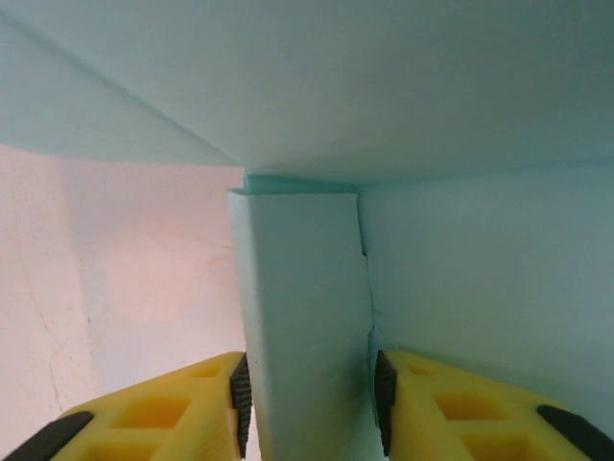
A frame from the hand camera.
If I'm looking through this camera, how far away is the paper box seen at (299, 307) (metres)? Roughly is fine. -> 0.08m
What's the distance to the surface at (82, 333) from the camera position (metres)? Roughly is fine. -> 0.21m
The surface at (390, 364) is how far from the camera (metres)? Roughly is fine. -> 0.08m
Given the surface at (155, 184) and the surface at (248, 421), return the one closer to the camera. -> the surface at (248, 421)
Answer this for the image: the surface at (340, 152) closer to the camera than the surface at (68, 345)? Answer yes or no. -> yes
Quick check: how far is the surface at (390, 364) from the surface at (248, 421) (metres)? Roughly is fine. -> 0.04m
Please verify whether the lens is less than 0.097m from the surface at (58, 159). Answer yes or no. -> no
